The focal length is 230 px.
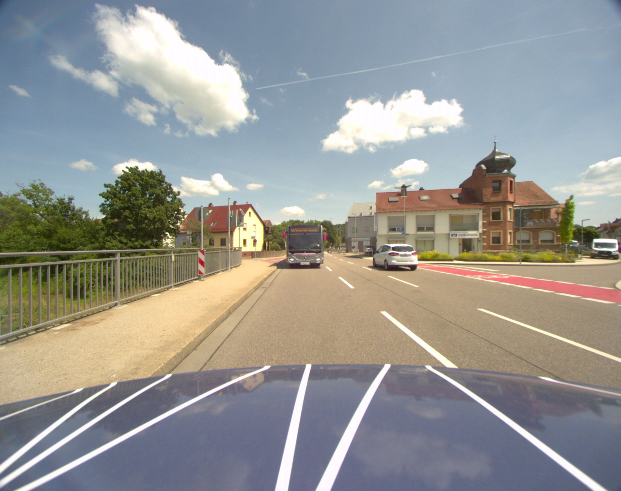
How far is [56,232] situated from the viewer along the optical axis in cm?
3215

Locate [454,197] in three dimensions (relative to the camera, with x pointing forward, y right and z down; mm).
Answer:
(30682, 18795, -6261)

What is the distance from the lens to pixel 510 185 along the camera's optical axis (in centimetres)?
2741

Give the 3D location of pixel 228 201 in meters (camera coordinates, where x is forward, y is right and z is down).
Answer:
(12.82, -4.49, -2.39)

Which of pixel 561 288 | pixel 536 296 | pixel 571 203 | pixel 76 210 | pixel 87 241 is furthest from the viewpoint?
pixel 76 210

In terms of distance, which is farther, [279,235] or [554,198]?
[279,235]

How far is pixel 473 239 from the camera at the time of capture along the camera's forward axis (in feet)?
98.1

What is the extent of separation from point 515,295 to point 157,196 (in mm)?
31949

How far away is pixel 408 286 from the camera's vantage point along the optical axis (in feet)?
29.6

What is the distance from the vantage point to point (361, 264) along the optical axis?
19835mm

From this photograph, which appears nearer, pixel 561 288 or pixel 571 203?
pixel 561 288

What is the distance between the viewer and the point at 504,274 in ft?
40.2

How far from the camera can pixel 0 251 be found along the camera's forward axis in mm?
38807

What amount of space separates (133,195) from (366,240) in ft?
141

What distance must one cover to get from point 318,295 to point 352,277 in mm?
4295

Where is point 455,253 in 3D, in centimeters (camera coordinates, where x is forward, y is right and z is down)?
(2911, 1801, 104)

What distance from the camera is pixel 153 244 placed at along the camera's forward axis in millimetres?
28633

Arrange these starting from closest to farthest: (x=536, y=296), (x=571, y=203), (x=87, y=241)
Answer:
(x=536, y=296) → (x=571, y=203) → (x=87, y=241)

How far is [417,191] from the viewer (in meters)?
33.9

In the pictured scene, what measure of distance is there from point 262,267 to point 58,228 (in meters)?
32.8

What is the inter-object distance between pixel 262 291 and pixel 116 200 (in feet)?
84.0

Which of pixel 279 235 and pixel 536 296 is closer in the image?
pixel 536 296

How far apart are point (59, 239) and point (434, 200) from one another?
161 feet
